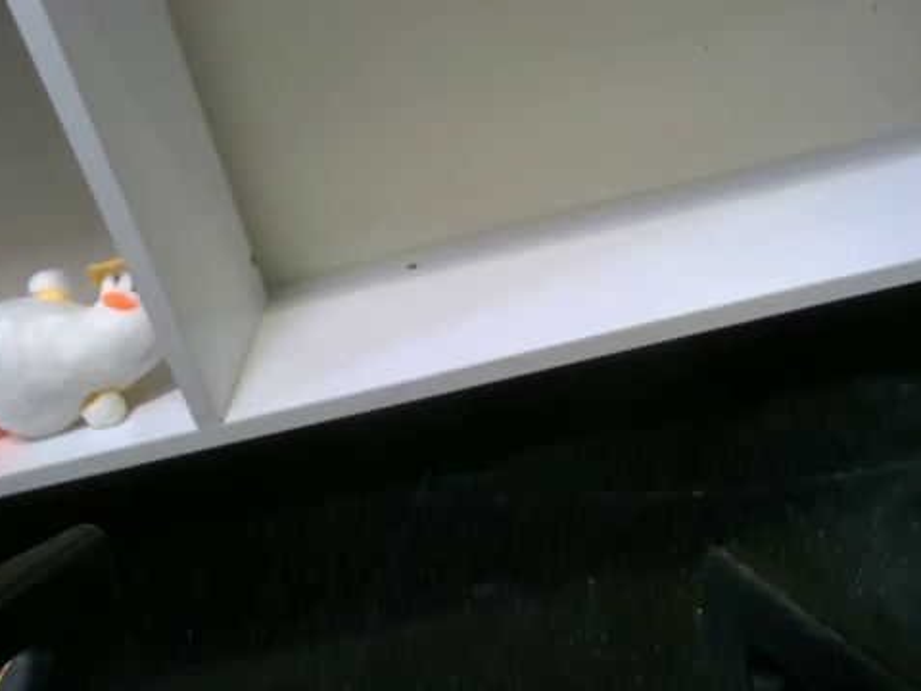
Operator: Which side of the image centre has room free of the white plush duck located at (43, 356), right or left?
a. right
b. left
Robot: a
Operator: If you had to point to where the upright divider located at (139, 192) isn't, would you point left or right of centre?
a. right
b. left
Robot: a
